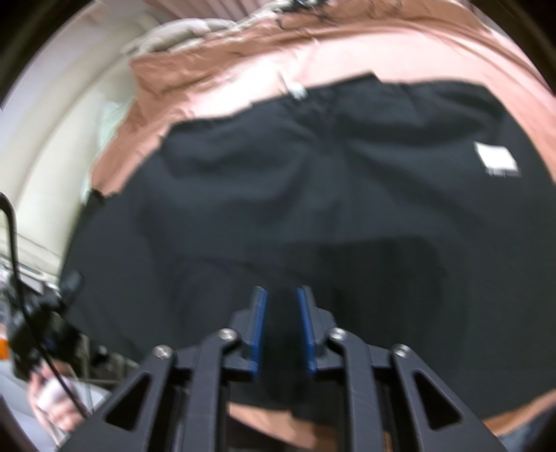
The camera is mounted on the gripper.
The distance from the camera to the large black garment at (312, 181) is 18.5 centimeters.
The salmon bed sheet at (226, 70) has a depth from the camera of 49.2 centimeters.
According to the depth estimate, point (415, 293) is 11.9 centimeters from the camera.
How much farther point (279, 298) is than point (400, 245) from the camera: 2.4 centimeters.
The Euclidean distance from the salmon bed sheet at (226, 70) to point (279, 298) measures 67.9 centimeters.
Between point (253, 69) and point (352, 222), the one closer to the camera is point (352, 222).
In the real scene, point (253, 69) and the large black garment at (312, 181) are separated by 45.7 centimeters, point to point.
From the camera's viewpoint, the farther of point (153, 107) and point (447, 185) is point (153, 107).
